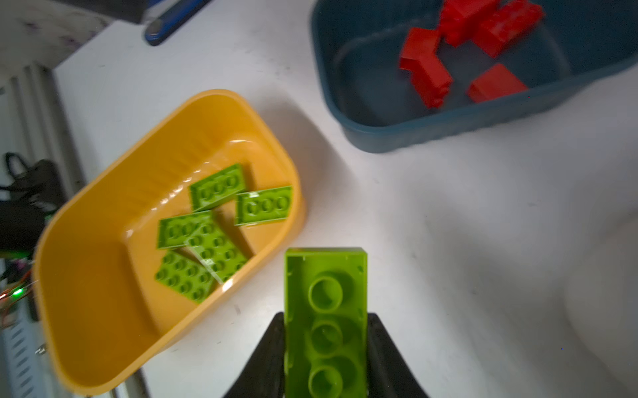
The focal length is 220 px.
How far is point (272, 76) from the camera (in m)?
0.286
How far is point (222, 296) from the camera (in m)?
0.172
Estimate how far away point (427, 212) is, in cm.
21.3
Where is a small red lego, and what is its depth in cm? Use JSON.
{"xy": [497, 83], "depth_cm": 21.2}
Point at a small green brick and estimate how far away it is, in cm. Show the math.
Pixel: (213, 189)
Opposite edges: (191, 201), (243, 177)
Apparent size = sqrt((243 - 191)**2 + (201 - 177)**2) = 57 px
Real size ~ 6.6 cm
Distance from the camera = focal length * real size / apparent size = 220 * 6.6 / 57 = 25.5 cm
